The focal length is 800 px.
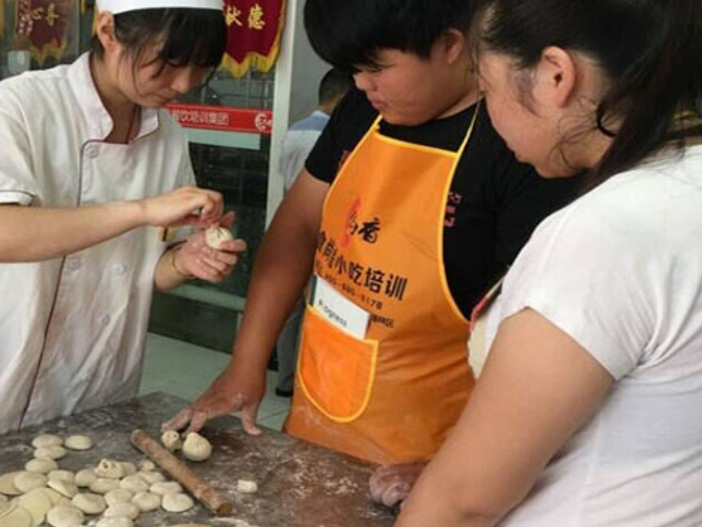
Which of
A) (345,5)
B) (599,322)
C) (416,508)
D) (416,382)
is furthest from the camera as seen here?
(416,382)

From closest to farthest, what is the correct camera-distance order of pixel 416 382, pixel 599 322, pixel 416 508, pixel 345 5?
pixel 599 322
pixel 416 508
pixel 345 5
pixel 416 382

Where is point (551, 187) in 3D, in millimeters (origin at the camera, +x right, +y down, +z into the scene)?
(306, -116, 1235)

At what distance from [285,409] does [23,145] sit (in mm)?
2646

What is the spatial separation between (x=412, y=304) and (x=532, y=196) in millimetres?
265

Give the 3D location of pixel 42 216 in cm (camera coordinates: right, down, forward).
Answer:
(-45, -7, 115)

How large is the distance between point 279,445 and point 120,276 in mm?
414

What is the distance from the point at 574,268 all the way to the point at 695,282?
100 millimetres

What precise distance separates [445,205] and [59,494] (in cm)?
74

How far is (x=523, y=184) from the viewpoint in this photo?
127 cm

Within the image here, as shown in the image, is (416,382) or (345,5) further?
(416,382)

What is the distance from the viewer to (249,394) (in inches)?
59.1

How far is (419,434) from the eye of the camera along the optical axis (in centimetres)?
140

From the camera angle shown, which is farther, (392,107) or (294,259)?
(294,259)

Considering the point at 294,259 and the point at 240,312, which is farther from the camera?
the point at 240,312

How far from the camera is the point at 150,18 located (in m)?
1.19

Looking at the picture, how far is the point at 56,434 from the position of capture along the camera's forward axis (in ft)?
4.26

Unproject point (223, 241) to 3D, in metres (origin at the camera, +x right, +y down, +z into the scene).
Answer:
(-0.22, -0.04, 1.34)

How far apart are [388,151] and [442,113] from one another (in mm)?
117

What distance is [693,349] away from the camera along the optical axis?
698mm

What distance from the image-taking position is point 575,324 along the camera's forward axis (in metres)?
0.68

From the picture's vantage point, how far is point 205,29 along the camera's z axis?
1.21 metres

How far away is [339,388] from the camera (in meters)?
1.46
